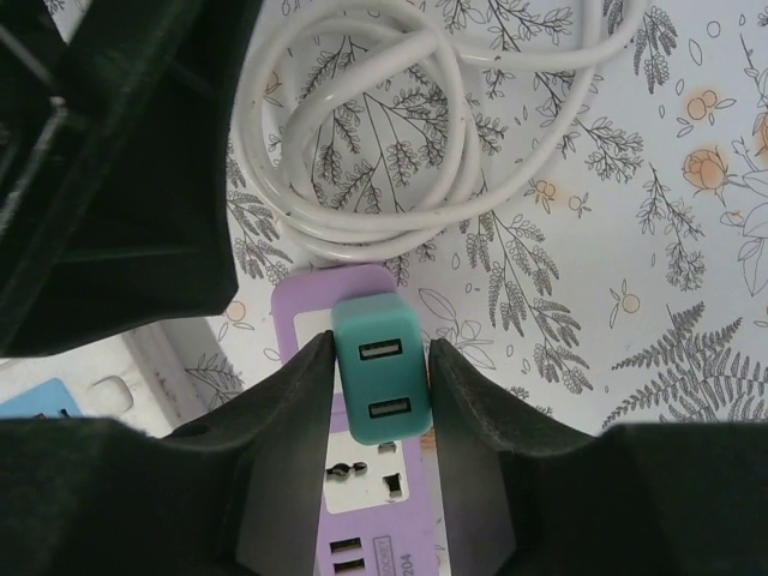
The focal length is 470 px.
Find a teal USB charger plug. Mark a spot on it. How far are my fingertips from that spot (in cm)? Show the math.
Where the fingertips would meet: pixel (380, 346), depth: about 14.9 cm
Teal USB charger plug: pixel (377, 329), depth: about 14.0 cm
Forward = object depth - fingertip depth = 14.0 - 14.9 = -0.9 cm
Right of the fingertips: about -0.1 cm
Down from the fingertips: about -0.6 cm
Straight-line distance = sqrt(forward^2 + right^2 + down^2) = sqrt((-0.9)^2 + (-0.1)^2 + (-0.6)^2) = 1.1 cm
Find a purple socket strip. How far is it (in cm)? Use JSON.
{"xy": [396, 533], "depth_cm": 19.5}
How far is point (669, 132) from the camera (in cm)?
20.3
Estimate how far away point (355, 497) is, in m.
0.193
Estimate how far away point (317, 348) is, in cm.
12.8
